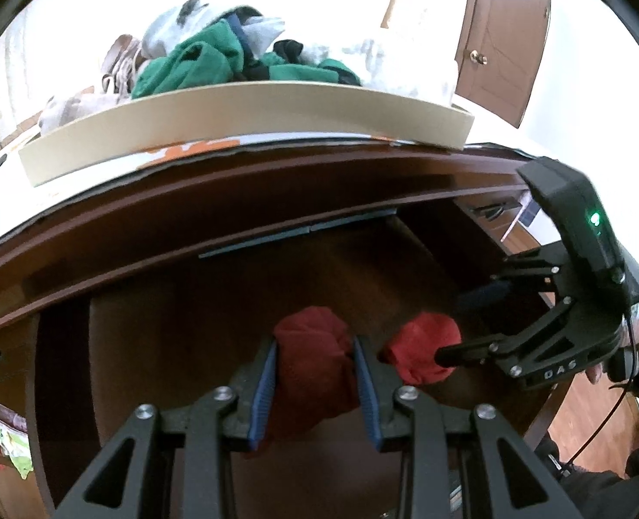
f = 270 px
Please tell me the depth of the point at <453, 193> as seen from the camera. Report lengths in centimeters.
22.6 centimeters

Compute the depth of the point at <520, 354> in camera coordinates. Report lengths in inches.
4.6 inches

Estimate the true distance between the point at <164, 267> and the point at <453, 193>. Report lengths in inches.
11.9 inches

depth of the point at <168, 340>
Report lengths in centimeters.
19.8 centimeters

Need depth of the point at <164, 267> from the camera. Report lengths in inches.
9.8 inches

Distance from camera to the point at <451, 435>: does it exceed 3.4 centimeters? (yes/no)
Yes

